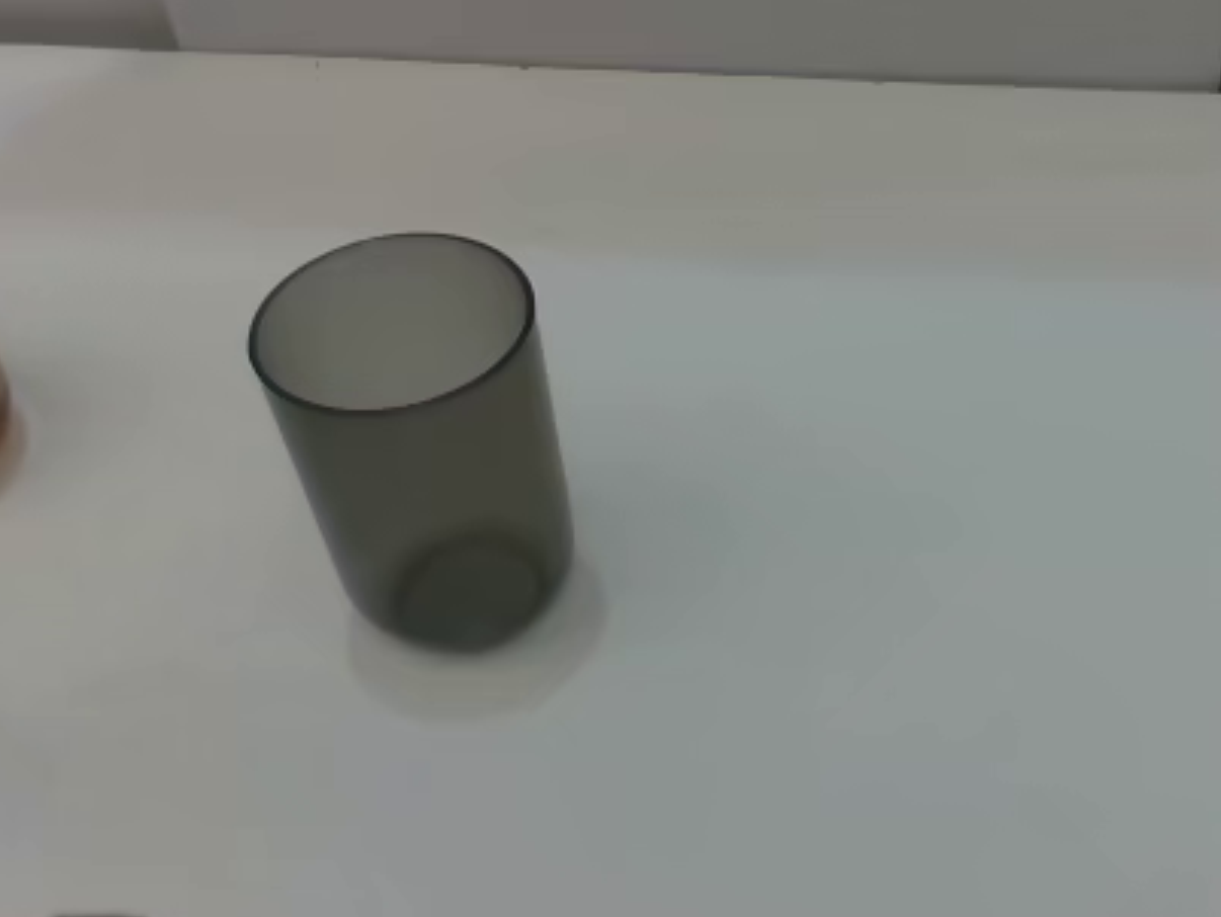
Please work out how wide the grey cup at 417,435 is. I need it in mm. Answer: around 64 mm
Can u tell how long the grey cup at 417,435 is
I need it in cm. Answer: around 10.8 cm
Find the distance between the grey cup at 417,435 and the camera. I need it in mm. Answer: around 423 mm
